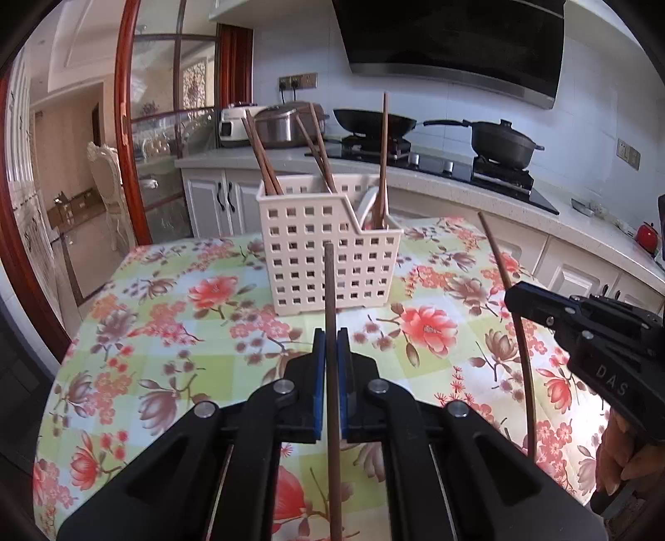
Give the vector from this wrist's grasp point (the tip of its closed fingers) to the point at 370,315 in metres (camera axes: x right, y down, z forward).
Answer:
(0.049, 0.016, 0.181)

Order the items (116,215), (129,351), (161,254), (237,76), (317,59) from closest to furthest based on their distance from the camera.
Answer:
(129,351) → (161,254) → (317,59) → (237,76) → (116,215)

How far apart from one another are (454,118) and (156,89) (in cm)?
150.3

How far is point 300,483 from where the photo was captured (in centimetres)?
14.9

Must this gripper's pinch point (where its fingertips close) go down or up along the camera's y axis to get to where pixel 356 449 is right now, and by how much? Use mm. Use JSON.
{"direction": "down", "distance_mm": 110}

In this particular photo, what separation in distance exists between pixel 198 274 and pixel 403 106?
1114 millimetres

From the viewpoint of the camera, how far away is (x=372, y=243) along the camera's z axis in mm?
269

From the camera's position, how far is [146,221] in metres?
1.113

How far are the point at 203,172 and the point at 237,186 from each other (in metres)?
0.239

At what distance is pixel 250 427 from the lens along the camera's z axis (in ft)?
0.198

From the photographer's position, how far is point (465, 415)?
60 mm

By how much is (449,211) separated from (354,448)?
1.893ft

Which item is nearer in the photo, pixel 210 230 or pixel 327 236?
pixel 327 236

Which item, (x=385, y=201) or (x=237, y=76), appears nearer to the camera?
(x=385, y=201)

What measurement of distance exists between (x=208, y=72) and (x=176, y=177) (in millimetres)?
702

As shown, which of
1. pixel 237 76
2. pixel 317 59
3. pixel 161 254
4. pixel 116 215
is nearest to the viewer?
pixel 161 254

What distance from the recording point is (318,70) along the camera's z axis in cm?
104.1

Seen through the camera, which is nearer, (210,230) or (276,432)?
(276,432)

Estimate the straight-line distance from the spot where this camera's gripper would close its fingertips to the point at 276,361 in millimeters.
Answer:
144

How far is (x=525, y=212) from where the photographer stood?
466 millimetres

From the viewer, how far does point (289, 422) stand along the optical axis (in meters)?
0.069

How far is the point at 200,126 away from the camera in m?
1.241

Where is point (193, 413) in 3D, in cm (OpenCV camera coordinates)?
(-4.3, 4.3, 6.2)

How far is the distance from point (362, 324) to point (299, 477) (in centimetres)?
18.6

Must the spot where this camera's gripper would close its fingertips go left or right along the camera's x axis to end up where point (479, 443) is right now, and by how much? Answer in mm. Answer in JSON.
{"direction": "right", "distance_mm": 43}

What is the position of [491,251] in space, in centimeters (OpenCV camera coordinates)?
(33.8, -4.6, 46.8)

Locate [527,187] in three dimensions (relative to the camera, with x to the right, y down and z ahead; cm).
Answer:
(61.1, -26.9, 59.4)
